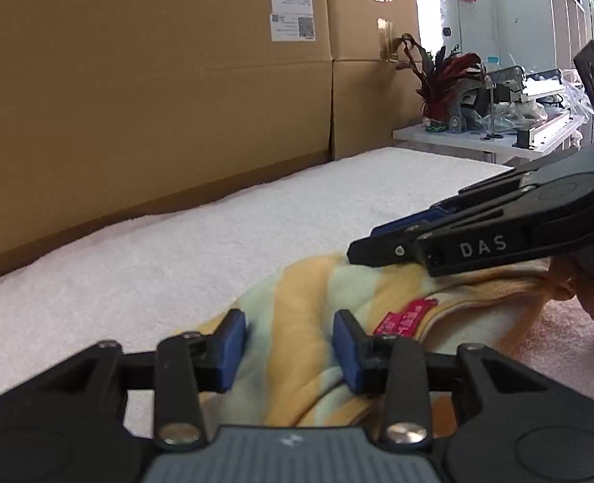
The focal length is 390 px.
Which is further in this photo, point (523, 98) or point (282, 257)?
point (523, 98)

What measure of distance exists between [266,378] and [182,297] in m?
0.157

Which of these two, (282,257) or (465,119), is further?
(465,119)

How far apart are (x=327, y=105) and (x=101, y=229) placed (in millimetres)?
365

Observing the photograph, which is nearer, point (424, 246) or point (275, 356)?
point (275, 356)

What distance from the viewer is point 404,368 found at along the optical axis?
85 mm

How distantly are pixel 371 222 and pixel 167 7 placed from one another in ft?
1.045

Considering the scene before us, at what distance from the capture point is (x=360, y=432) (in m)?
0.062

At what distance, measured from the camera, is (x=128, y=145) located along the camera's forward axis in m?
0.384

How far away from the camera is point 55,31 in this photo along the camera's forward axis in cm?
28.4

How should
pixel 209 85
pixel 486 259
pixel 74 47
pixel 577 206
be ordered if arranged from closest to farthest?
pixel 577 206
pixel 486 259
pixel 74 47
pixel 209 85

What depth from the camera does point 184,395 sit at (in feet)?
0.236

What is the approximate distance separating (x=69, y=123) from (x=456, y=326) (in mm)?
381

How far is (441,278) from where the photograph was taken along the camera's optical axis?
0.164 metres

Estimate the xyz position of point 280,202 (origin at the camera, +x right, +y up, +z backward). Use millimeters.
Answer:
(-18, 44, -430)

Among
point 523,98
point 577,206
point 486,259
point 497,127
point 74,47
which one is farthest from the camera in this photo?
point 497,127

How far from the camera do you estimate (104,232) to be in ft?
1.235

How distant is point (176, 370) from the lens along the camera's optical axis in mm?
82

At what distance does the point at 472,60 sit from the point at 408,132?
192mm

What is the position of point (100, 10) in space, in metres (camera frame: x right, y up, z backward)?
(-0.201, 0.234, -0.305)

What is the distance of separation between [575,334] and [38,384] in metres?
0.246

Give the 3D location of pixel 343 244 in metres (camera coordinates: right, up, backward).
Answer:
(0.038, -0.003, -0.321)

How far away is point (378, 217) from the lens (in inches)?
14.25
